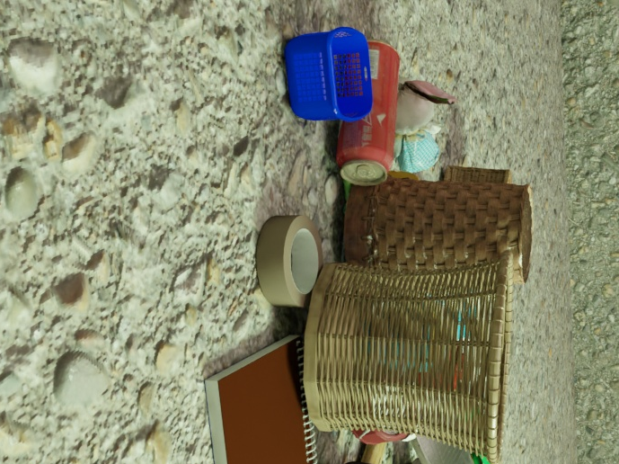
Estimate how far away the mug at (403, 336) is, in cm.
105.9
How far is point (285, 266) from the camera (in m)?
0.825
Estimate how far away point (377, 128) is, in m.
0.944
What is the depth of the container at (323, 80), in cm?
88.6
